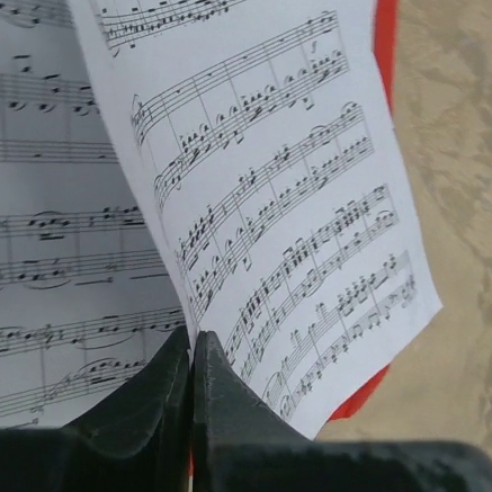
The distance separating the sheet music at 233,69 from the fingertips is 10.6 cm.
